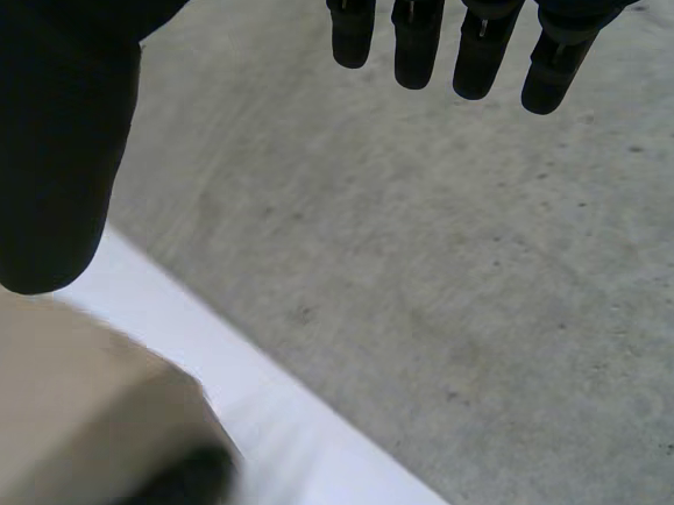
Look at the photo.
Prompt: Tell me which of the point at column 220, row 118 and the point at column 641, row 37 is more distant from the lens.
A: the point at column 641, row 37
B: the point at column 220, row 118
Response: B

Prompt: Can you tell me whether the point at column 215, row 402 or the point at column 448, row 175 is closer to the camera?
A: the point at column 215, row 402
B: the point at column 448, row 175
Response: A

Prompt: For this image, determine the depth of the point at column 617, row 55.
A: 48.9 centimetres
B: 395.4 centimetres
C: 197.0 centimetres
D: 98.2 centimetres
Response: A

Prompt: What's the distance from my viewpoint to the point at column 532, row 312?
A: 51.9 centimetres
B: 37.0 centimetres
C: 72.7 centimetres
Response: A

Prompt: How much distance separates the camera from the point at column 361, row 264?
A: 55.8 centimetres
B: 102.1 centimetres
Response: A

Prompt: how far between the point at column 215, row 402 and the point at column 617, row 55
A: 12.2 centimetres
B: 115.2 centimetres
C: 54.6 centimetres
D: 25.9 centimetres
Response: C

